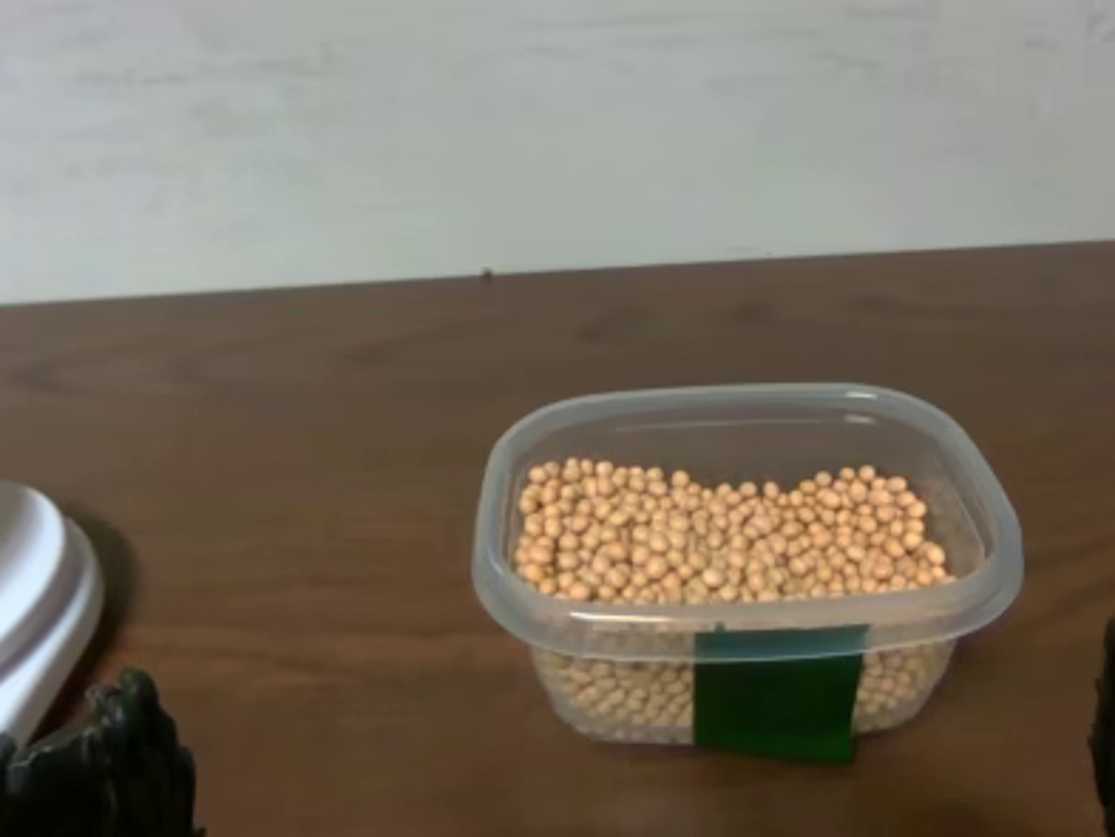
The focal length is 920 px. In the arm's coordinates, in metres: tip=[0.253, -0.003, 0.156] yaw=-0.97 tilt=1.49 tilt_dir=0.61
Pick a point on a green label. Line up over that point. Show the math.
Green label: pixel (775, 702)
Where the gripper would land: below the picture
Gap right in the picture ≈ 0.043 m
Gap up in the picture ≈ 0.125 m
Picture right, in the arm's axes = (cos(yaw), sin(yaw)) = (cos(-0.97), sin(-0.97)) = (0.565, -0.825)
Picture up, in the arm's axes = (-sin(yaw), cos(yaw)) = (0.825, 0.565)
Move = gap right × picture right + gap up × picture up = 0.043 × (0.565, -0.825) + 0.125 × (0.825, 0.565) = (0.127, 0.035) m
Goal = tip + move = (0.253, -0.003) + (0.127, 0.035) = (0.380, 0.032) m
Distance to move = √(0.127² + 0.035²) = 0.132 m
Lined up before the move (within 0.02 m)? 0.132 ≥ 0.02, so no
